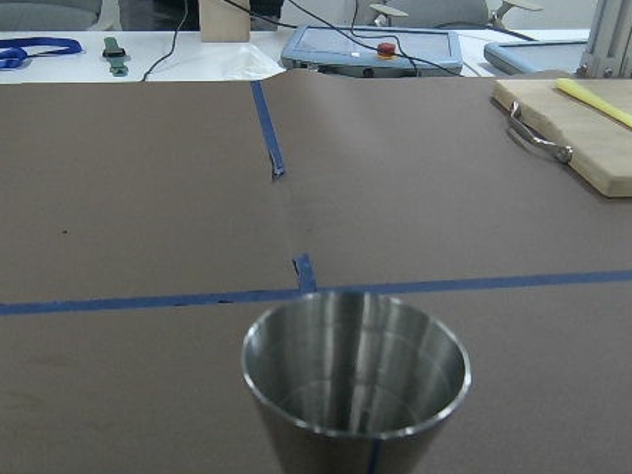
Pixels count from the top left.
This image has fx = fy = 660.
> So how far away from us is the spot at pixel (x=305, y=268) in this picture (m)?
0.390m
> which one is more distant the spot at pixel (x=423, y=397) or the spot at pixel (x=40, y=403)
the spot at pixel (x=40, y=403)
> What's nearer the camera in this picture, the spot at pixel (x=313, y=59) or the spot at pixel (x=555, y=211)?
the spot at pixel (x=555, y=211)
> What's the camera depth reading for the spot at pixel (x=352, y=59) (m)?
1.080m
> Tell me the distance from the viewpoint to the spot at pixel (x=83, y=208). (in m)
0.445m
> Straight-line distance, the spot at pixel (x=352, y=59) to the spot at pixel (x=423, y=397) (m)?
0.988m
